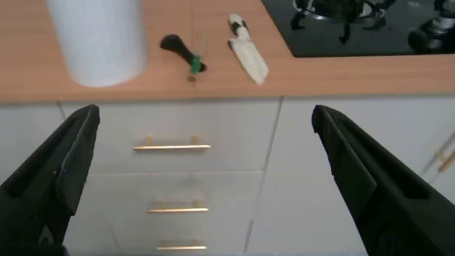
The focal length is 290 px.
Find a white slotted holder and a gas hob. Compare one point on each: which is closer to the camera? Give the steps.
White slotted holder: pixel (92, 19), depth ~ 42.0 cm
Gas hob: pixel (346, 11), depth ~ 66.1 cm
Depths: 42.0 < 66.1
Closer to the camera: white slotted holder
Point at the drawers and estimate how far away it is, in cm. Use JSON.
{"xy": [170, 176], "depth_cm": 65.4}
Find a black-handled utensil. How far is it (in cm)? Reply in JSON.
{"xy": [181, 50], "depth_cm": 54.3}
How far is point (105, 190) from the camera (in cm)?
69.4
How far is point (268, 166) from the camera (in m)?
0.626
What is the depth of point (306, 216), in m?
0.762
